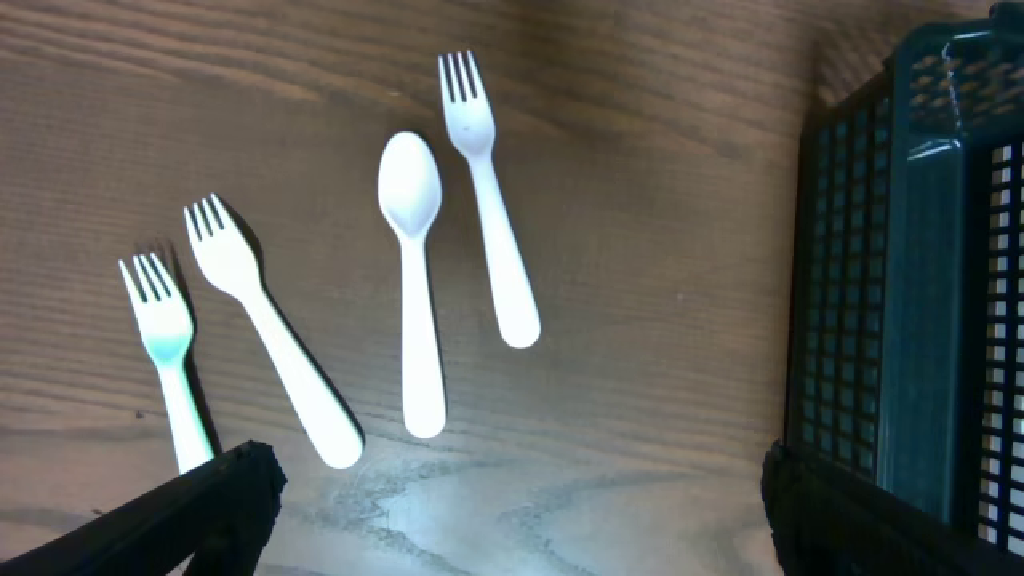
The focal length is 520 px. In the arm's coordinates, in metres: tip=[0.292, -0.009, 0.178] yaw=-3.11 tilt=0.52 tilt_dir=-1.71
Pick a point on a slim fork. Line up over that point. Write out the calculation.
Slim fork: at (464, 96)
Where the gripper would land: (480, 368)
Offset right in the image ≈ -0.010 m
Offset up in the image ≈ 0.146 m
Image right, in the arm's axes = (cos(yaw), sin(yaw)) = (cos(-3.11), sin(-3.11)) = (-1.000, -0.032)
Image up, in the arm's axes = (-sin(yaw), cos(yaw)) = (0.032, -1.000)
Move = offset right · image right + offset up · image up = -0.010 · (-1.000, -0.032) + 0.146 · (0.032, -1.000) = (0.015, -0.146) m
Goal = tip + move = (0.292, -0.009) + (0.015, -0.146) = (0.307, -0.155) m
Length of the move = √(0.015² + (-0.146)²) = 0.147 m
Lined up to begin with (within 0.02 m)? 0.147 ≥ 0.02, so no
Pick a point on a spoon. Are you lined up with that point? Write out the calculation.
Spoon: at (407, 176)
Where the gripper would land: (480, 368)
Offset right in the image ≈ -0.040 m
Offset up in the image ≈ 0.100 m
Image right, in the arm's axes = (cos(yaw), sin(yaw)) = (cos(-3.11), sin(-3.11)) = (-1.000, -0.032)
Image up, in the arm's axes = (-sin(yaw), cos(yaw)) = (0.032, -1.000)
Move = offset right · image right + offset up · image up = -0.040 · (-1.000, -0.032) + 0.100 · (0.032, -1.000) = (0.043, -0.099) m
Goal = tip + move = (0.292, -0.009) + (0.043, -0.099) = (0.335, -0.108) m
Length of the move = √(0.043² + (-0.099)²) = 0.108 m
Lined up (within 0.02 m)? 0.108 ≥ 0.02, so no
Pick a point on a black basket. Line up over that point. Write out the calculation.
Black basket: at (944, 296)
Where the gripper would land: (480, 368)
Offset right in the image ≈ 0.269 m
Offset up in the image ≈ 0.043 m
Image right, in the arm's axes = (cos(yaw), sin(yaw)) = (cos(-3.11), sin(-3.11)) = (-1.000, -0.032)
Image up, in the arm's axes = (-sin(yaw), cos(yaw)) = (0.032, -1.000)
Move = offset right · image right + offset up · image up = 0.269 · (-1.000, -0.032) + 0.043 · (0.032, -1.000) = (-0.268, -0.052) m
Goal = tip + move = (0.292, -0.009) + (-0.268, -0.052) = (0.024, -0.061) m
Length of the move = √((-0.268)² + (-0.052)²) = 0.273 m
Lined up to begin with (within 0.02 m)? 0.273 ≥ 0.02, so no
